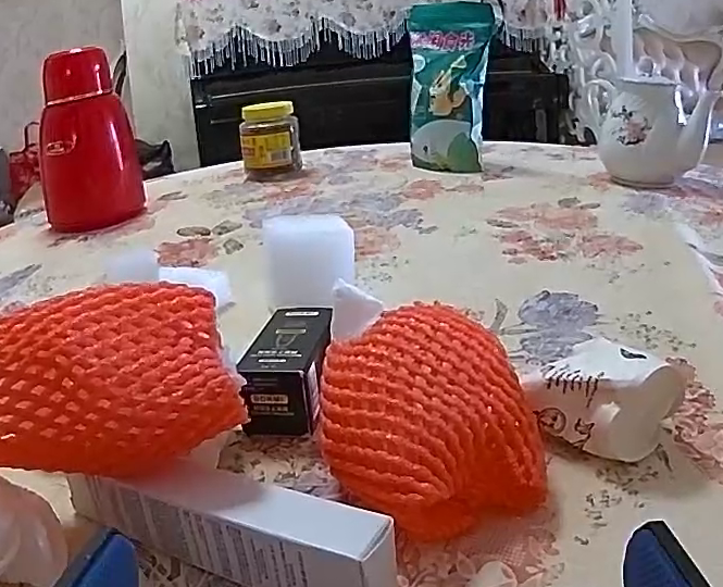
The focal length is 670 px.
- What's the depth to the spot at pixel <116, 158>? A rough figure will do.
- About 0.8 m.
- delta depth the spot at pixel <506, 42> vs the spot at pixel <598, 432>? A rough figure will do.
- About 2.4 m.
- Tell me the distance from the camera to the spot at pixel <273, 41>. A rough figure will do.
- About 2.5 m.
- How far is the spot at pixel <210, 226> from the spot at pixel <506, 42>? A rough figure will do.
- About 2.4 m.
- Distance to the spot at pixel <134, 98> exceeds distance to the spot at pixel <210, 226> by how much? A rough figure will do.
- About 2.0 m.
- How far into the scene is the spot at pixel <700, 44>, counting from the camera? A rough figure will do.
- About 3.1 m.
